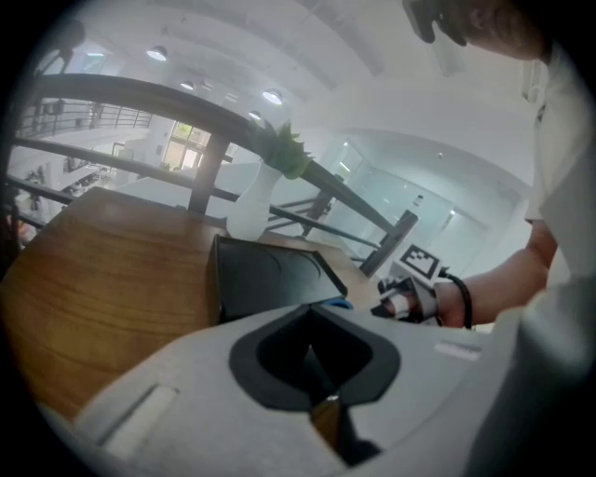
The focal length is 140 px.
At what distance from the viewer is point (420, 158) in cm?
265.3

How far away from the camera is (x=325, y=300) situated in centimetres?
23.8

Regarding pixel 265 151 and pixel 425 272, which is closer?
pixel 425 272

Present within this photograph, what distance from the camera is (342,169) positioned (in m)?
3.64

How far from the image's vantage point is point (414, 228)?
2.85m

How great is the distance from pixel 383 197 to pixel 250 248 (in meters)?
4.08

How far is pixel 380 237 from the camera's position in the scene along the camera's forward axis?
3.38m

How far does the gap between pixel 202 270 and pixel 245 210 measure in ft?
0.53

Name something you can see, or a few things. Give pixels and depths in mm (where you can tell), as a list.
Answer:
- dark railing (141, 94)
- green plant (281, 150): 264 mm

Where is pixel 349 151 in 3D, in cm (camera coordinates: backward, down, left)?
(-339.1, -230.7, -119.5)

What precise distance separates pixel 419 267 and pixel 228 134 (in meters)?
0.52

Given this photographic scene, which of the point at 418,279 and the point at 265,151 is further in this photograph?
the point at 265,151

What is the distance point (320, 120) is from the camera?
9.242ft

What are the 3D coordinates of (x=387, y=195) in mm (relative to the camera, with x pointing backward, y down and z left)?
(-3401, -1111, -2211)

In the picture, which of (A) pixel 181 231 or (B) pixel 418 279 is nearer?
(B) pixel 418 279

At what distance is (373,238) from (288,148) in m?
3.73

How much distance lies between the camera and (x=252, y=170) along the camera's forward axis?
1690 mm

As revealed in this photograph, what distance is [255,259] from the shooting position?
22.5cm
